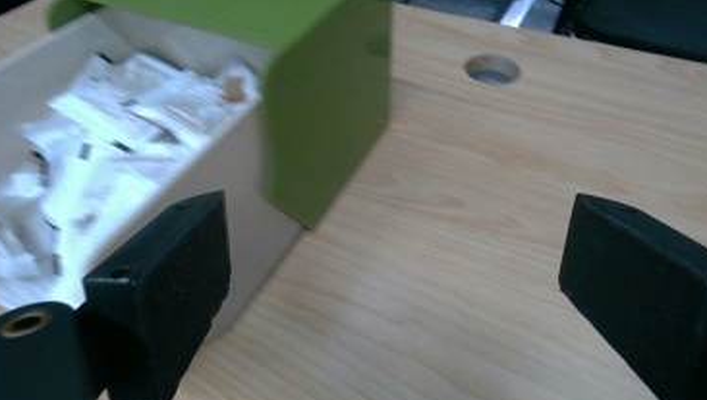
depth reading for the surface at [510, 300] (cm): 23.6
farther from viewpoint the surface at [698, 28] vs the surface at [706, 200]: surface at [698, 28]
distance the surface at [510, 300] to the surface at [375, 221] (cm): 9.4
camera range to the surface at [375, 221] (cm): 27.6
the surface at [226, 95] depth value (cm): 18.9
the surface at [574, 84] z distance from camera (cm): 36.5
the surface at [329, 57] depth (cm): 21.4
